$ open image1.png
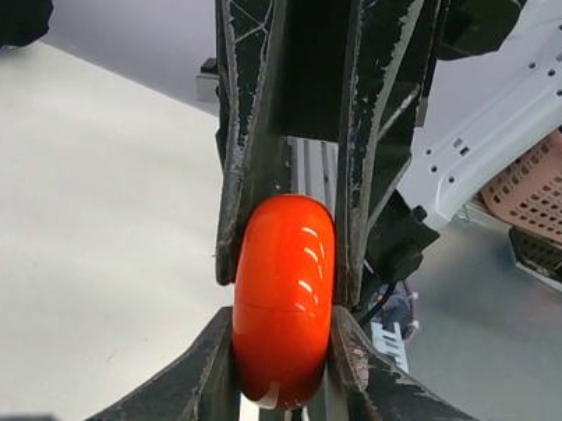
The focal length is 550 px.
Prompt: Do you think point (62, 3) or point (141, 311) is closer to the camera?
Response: Going with point (141, 311).

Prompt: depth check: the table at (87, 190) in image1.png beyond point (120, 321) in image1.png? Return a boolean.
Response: true

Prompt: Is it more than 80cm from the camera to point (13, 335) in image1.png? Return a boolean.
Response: false

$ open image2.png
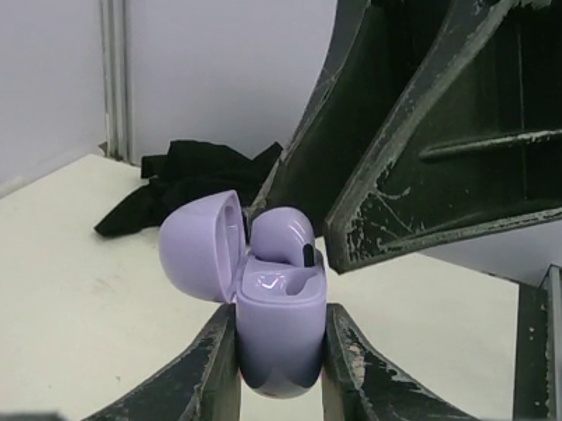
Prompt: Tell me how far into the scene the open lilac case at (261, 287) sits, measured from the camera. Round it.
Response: I'd say 12cm.

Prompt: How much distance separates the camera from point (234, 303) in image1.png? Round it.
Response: Roughly 11cm from the viewpoint.

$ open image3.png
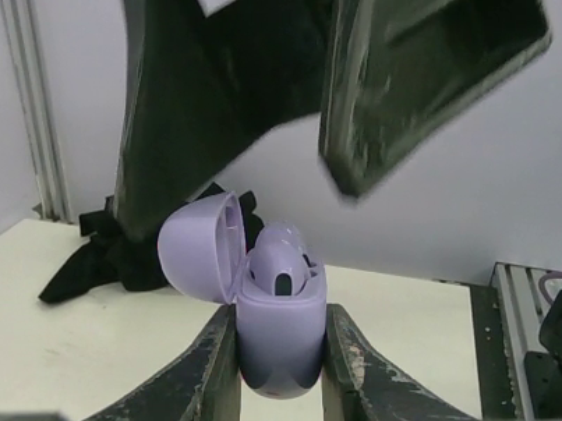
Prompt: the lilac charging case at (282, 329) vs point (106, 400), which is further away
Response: That would be point (106, 400).

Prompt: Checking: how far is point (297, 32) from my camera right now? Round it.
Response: I'd estimate 19cm.

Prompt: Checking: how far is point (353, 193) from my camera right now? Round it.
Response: 11cm from the camera.

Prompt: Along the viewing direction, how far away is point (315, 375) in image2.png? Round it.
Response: 12cm from the camera.

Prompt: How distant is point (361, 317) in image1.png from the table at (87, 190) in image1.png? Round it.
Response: Straight line: 30cm.

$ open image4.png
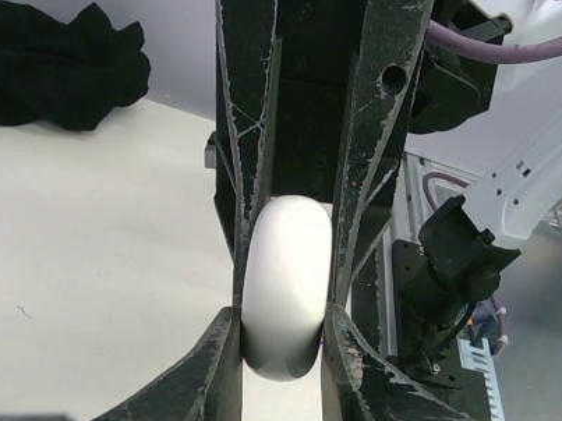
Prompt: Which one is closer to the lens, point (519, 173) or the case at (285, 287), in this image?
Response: Looks like the case at (285, 287).

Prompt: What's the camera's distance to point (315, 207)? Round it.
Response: It's 14cm away.

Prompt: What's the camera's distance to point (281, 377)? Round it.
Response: It's 13cm away.

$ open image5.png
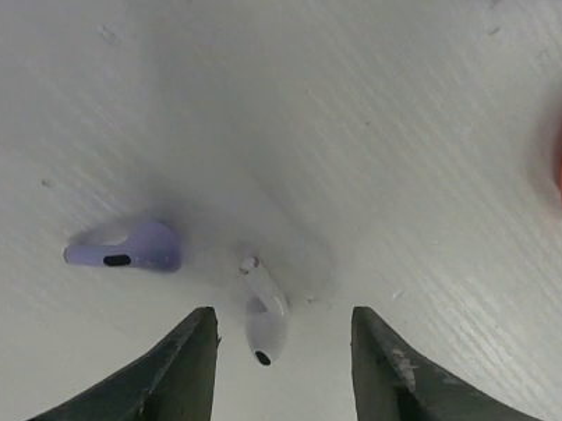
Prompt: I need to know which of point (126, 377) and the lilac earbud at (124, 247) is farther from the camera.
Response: That's the lilac earbud at (124, 247).

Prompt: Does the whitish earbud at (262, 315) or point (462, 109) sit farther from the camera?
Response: The whitish earbud at (262, 315) is the more distant one.

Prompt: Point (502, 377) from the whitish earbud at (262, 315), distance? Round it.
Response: The distance is about 9cm.

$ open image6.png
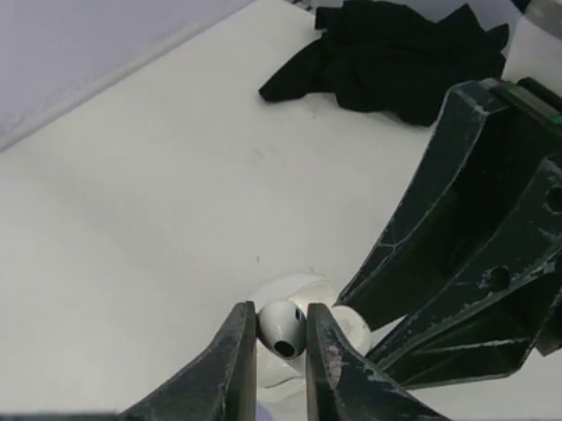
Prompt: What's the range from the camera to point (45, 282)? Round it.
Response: Roughly 54cm from the viewpoint.

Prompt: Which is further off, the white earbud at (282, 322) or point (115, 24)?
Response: Point (115, 24) is the more distant one.

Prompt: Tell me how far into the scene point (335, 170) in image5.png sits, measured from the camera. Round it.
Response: 14cm or so.

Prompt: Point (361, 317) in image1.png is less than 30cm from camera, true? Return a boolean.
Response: false

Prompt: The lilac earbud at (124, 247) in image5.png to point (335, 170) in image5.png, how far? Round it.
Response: Estimated: 6cm.

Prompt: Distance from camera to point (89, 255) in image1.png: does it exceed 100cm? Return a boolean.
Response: false

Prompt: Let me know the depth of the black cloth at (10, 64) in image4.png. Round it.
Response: Around 59cm.

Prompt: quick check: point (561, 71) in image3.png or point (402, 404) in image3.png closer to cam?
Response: It looks like point (402, 404) in image3.png is nearer.

